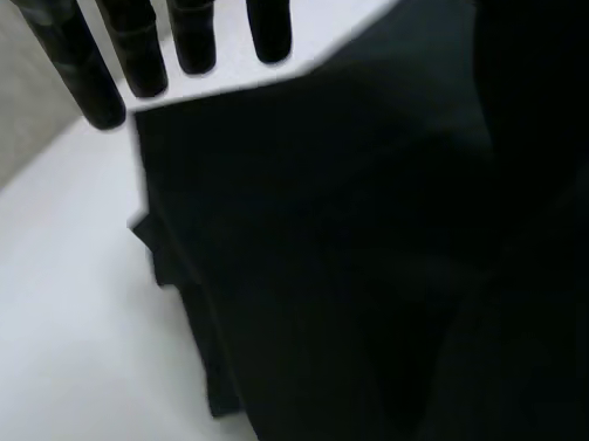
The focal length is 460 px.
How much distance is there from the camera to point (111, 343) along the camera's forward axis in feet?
0.906

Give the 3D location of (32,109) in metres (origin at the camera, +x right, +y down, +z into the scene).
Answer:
(-0.279, -0.119, 0.475)

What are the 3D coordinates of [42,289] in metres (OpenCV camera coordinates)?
(-0.186, 0.051, 0.331)

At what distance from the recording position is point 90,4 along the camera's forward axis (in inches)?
19.48

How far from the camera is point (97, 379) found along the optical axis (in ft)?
0.861

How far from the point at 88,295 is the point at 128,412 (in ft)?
0.328

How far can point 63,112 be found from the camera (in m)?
0.497

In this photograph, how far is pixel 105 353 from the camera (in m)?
0.272

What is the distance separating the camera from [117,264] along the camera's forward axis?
32.2 centimetres

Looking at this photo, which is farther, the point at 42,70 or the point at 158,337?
the point at 42,70

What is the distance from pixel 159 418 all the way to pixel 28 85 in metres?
0.398

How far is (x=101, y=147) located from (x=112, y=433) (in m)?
0.289

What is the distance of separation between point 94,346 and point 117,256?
0.072 meters

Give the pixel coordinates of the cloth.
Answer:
(312, 281)

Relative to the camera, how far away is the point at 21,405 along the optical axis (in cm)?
26.9

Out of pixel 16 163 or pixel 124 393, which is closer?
pixel 124 393

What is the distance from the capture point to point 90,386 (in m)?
0.260

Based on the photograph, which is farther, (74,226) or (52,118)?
(52,118)
